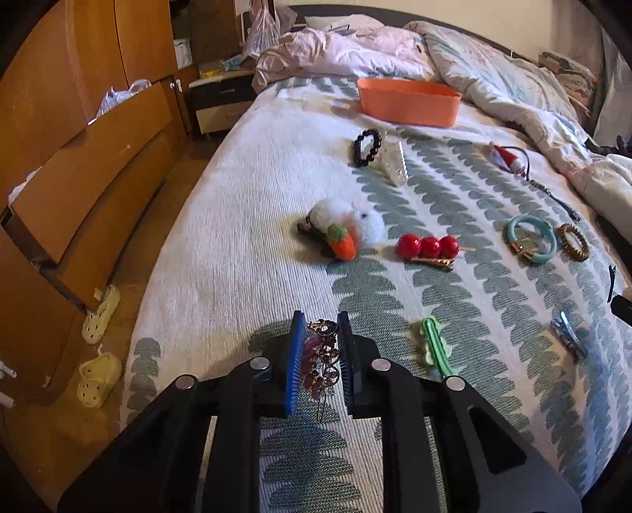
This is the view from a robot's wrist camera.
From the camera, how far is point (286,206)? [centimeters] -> 22.1 cm.
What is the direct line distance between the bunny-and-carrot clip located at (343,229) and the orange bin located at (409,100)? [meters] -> 0.339 m.
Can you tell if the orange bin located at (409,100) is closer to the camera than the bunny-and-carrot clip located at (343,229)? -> No.
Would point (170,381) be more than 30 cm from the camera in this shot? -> No.
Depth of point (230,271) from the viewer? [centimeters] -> 18.0 cm.
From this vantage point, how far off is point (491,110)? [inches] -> 19.3 in.
